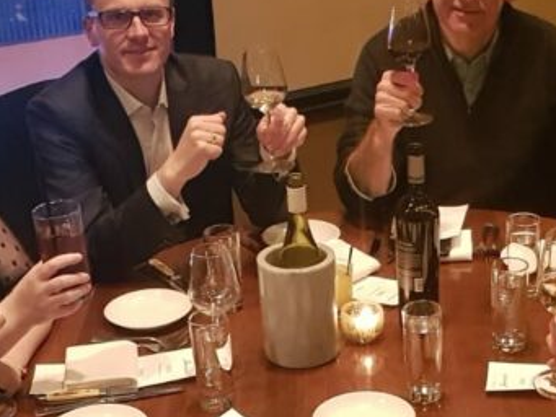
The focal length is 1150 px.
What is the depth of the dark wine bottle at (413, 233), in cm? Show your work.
Edge pixels: (410, 142), (416, 301)
Physical size ≈ 29.3 cm
Size in pixels = √((416 − 410)² + (301 − 142)²) = 159 px
Distance = focal length × physical size ÷ size in pixels = 1150 × 29.3 ÷ 159 = 211.9 cm
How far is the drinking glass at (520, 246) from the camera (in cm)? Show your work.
Edge pixels: (532, 213), (528, 287)
Physical size ≈ 14.3 cm
Size in pixels = √((532 − 528)² + (287 − 213)²) = 74 px
Distance = focal length × physical size ÷ size in pixels = 1150 × 14.3 ÷ 74 = 222.2 cm
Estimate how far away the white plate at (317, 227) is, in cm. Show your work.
Edge pixels: (261, 234), (340, 232)
Physical size ≈ 17.2 cm
Size in pixels = √((340 − 261)² + (234 − 232)²) = 79 px
Distance = focal length × physical size ÷ size in pixels = 1150 × 17.2 ÷ 79 = 250.4 cm
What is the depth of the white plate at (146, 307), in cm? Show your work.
Edge pixels: (103, 315), (191, 304)
Physical size ≈ 16.9 cm
Size in pixels = √((191 − 103)² + (315 − 304)²) = 89 px
Distance = focal length × physical size ÷ size in pixels = 1150 × 16.9 ÷ 89 = 218.4 cm
